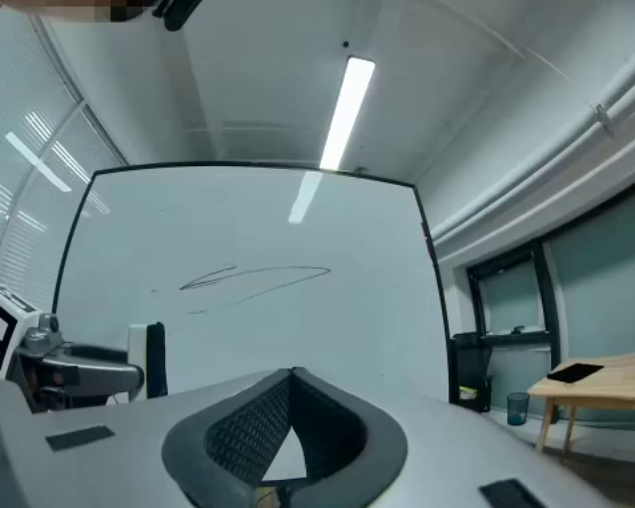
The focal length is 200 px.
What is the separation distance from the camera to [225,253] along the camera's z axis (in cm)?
48.6

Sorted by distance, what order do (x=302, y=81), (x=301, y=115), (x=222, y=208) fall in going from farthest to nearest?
(x=301, y=115) > (x=302, y=81) > (x=222, y=208)

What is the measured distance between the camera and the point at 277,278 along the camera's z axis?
500 millimetres

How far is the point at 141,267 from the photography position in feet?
1.344

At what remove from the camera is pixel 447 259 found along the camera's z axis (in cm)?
257.0

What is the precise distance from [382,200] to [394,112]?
6.393 feet

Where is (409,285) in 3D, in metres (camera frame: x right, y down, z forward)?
(0.283, 0.093, 0.588)

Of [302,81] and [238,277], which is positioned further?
[302,81]

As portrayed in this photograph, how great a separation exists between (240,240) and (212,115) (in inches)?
81.13

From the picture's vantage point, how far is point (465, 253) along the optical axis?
2.271 meters

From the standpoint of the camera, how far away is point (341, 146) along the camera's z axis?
5.914 ft

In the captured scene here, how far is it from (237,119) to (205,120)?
349mm

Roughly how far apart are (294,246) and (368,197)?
31.5 centimetres

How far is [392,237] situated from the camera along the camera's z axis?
0.632 metres

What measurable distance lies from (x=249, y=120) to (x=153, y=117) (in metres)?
0.961

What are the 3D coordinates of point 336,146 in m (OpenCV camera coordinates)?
(0.187, -1.019, 1.799)

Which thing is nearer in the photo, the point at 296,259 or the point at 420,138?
the point at 296,259

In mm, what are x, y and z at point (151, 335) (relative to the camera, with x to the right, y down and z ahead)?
(-164, 80, 151)

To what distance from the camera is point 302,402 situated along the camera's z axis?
0.291ft

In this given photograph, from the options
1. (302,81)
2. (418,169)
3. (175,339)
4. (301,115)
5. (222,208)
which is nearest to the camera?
(175,339)

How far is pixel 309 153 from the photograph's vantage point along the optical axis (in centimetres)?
235.9

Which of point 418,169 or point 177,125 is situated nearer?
point 177,125

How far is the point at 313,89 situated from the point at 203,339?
85.58 inches
